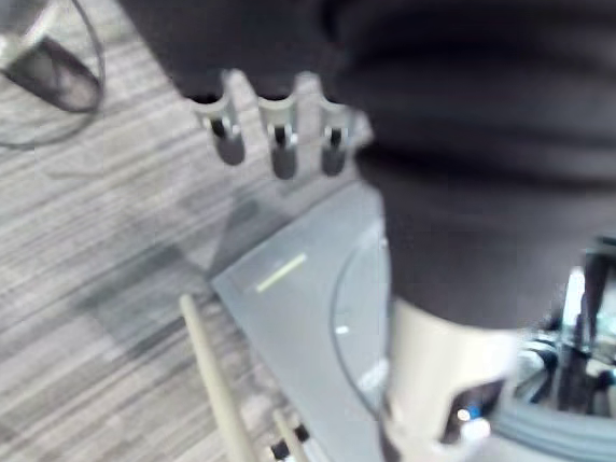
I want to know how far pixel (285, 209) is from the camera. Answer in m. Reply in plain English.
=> Relative to the camera, pixel (285, 209) sits at a depth of 0.618 m.
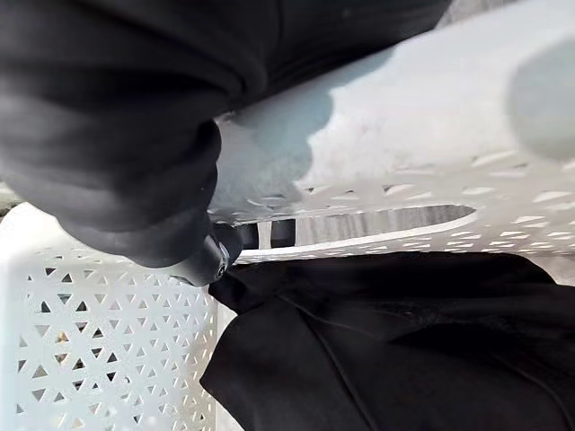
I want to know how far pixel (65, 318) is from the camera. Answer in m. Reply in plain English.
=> Relative to the camera, pixel (65, 318) sits at a depth of 0.144 m.
